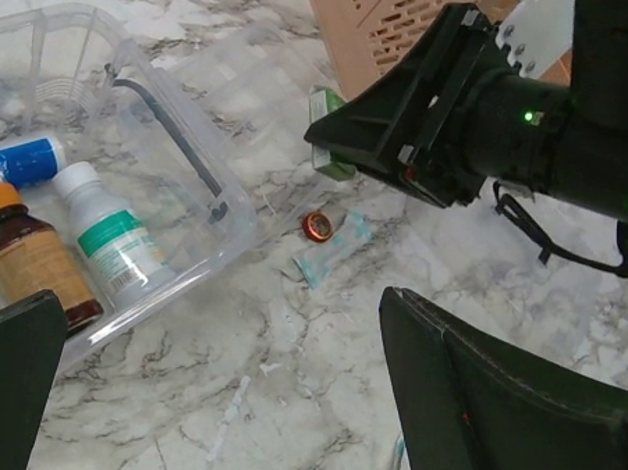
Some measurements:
[request] If I put my fingers on the right side of the medicine kit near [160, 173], from the camera's view, are they between the medicine kit and the brown bottle near [27, 259]? Answer in JSON.
[reply] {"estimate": "no"}
[request] Putting the brown bottle near [27, 259] into the spot the medicine kit currently occupies means moving it which way in the image, right or left? Answer in JSON.
[reply] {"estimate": "right"}
